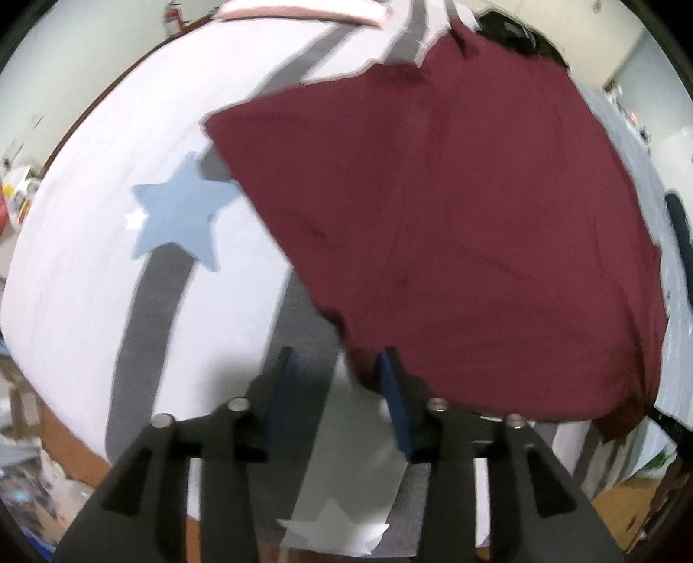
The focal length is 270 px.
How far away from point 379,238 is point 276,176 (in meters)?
0.081

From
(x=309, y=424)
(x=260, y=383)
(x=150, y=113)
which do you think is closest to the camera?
(x=260, y=383)

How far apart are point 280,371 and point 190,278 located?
98 mm

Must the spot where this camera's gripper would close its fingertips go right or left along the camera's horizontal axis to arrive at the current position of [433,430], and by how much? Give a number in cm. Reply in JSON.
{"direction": "right", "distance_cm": 2.7}

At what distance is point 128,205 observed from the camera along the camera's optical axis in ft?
0.525

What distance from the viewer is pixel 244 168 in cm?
16.7

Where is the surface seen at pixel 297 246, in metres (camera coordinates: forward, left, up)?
(0.152, 0.025, 0.022)

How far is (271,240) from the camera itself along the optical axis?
16.1cm

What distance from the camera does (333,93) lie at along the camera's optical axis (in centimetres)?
19.3

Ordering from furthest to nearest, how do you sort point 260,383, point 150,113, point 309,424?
point 150,113 > point 309,424 > point 260,383

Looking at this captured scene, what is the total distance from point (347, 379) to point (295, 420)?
0.039 m

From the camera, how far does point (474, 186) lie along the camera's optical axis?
0.568 feet

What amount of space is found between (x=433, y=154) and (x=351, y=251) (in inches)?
4.23

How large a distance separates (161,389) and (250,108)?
0.224m

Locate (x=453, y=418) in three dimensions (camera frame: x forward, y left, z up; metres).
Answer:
(0.069, -0.034, -0.041)

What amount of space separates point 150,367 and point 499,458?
18.4 centimetres

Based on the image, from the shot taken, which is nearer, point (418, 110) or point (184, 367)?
point (184, 367)

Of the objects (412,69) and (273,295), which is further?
(412,69)

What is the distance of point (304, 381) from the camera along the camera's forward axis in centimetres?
14.3

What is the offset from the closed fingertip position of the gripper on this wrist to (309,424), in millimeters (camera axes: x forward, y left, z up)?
(5, 18, -44)

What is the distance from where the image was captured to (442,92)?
213mm

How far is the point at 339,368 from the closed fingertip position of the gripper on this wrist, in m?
0.020

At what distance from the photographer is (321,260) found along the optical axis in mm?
148

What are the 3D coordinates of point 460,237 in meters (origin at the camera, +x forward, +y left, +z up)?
(0.154, -0.074, 0.030)

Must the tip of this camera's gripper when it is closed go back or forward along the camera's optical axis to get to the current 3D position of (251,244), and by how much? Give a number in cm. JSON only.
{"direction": "forward", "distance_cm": 3.0}

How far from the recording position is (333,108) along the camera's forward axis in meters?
0.185

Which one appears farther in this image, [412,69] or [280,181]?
[412,69]
